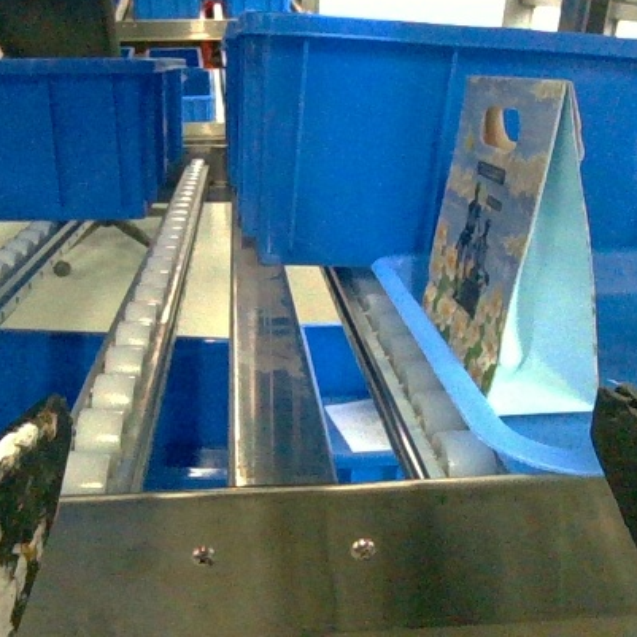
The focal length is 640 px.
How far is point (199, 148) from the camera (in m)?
1.091
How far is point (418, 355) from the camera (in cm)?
34.3
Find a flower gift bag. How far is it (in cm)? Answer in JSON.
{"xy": [510, 286], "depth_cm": 28.1}
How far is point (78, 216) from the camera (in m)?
0.706
